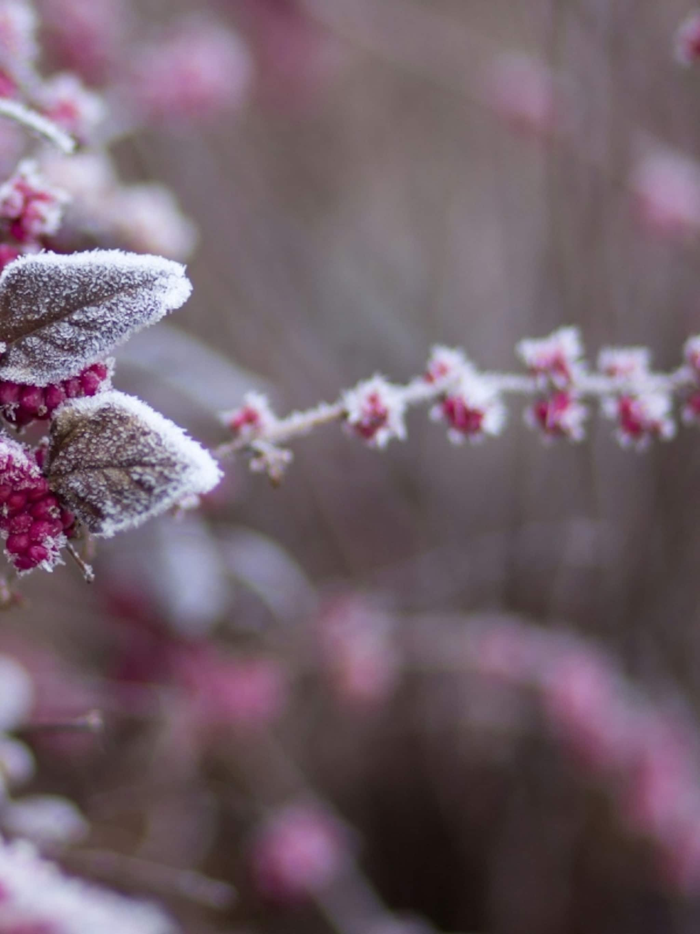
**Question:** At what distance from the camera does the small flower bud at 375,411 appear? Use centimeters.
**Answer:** I'd estimate 18.1 cm.

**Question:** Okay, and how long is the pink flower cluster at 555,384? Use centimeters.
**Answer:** My estimate is 1.5 cm.

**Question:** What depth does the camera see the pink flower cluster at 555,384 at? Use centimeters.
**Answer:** 19.0 cm or so.

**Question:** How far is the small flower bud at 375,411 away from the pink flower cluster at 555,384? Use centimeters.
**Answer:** I'd say 2.7 cm.

